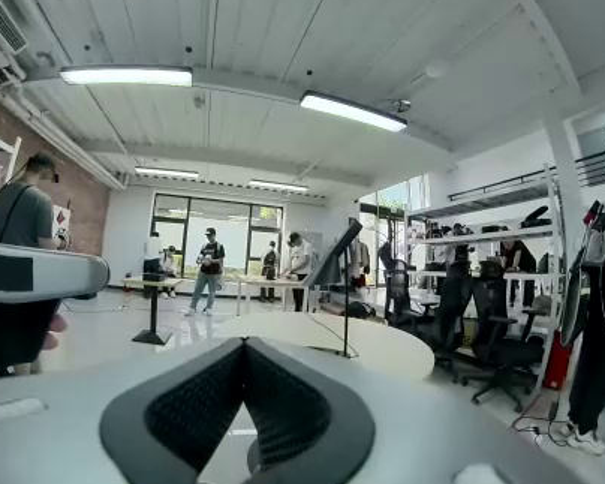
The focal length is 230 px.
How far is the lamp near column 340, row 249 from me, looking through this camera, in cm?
Roughly 75.9cm
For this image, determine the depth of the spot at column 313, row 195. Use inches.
Roughly 180.8in
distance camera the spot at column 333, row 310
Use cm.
Roughly 406.2cm
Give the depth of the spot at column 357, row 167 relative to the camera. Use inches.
Roughly 137.7in
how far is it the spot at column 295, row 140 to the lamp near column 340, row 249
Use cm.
Roughly 235.0cm
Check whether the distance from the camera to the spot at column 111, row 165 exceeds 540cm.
No
